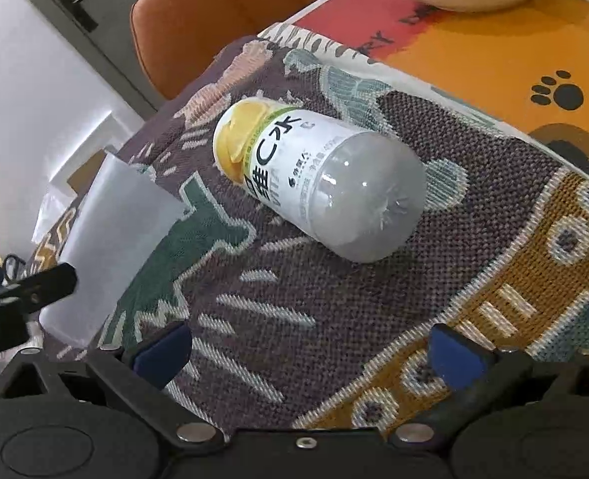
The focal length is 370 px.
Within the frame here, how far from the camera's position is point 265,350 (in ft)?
0.634

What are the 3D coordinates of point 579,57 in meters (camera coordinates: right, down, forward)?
(0.213, -0.138, 0.193)

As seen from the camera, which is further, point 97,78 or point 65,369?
point 97,78

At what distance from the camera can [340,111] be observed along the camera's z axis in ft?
0.851

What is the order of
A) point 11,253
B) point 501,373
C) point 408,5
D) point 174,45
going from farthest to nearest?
point 11,253, point 174,45, point 408,5, point 501,373

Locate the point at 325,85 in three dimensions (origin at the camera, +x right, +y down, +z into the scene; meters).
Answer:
(0.025, -0.123, 0.280)

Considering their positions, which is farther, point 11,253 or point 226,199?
point 11,253

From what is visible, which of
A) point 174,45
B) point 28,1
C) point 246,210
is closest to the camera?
point 246,210

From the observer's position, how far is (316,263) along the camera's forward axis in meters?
0.203

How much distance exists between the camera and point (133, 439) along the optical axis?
0.169 ft

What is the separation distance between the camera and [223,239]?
25.7 cm

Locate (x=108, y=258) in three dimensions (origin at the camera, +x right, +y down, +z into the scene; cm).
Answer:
(-14.5, 1.5, 26.5)

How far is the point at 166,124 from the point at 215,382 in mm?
337

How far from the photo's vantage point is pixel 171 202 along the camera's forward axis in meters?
0.278

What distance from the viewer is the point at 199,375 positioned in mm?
205

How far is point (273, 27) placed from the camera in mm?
450

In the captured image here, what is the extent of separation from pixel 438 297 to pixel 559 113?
5.90 inches

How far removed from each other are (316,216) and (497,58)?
0.208 metres

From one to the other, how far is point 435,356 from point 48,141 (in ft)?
5.841

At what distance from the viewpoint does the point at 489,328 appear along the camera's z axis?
139 millimetres

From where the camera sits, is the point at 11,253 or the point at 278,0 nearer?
the point at 278,0

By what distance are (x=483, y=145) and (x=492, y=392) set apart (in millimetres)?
146

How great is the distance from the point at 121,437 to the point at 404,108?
8.86 inches
